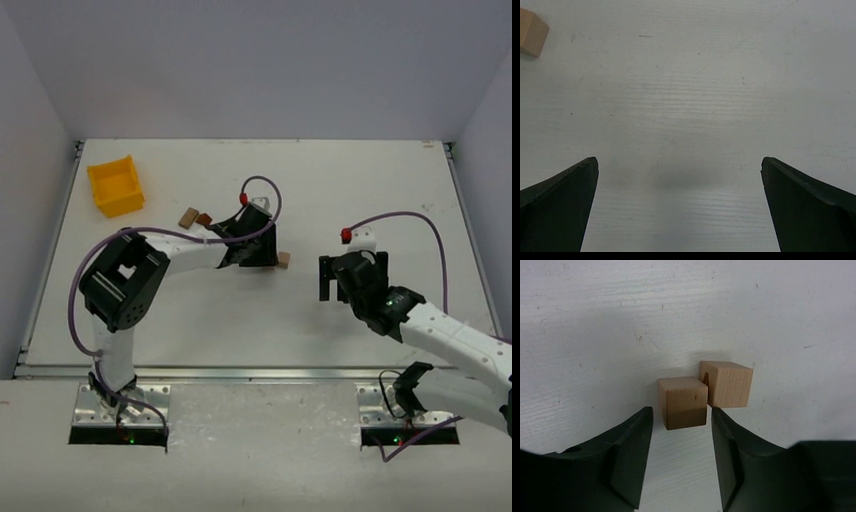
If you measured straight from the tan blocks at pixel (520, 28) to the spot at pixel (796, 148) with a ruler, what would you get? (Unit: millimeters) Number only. 247
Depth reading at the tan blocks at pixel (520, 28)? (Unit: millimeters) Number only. 209
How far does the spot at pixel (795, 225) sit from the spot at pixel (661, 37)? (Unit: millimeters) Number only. 188
